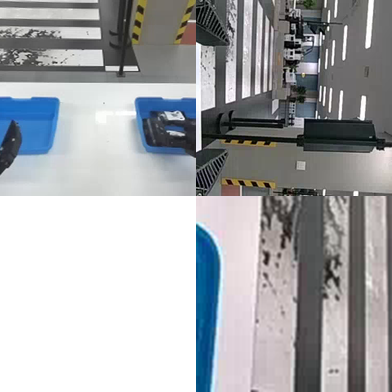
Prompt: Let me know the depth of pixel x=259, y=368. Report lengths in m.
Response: 1.95 metres

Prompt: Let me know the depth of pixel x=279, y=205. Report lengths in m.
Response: 2.30 metres

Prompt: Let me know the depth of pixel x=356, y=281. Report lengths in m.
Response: 3.19 metres

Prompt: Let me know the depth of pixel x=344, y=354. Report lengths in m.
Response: 2.86 metres

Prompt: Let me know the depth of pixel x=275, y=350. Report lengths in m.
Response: 2.10 metres

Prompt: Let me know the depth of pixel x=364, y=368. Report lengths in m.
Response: 3.15 metres

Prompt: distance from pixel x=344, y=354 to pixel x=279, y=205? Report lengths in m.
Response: 1.06 metres

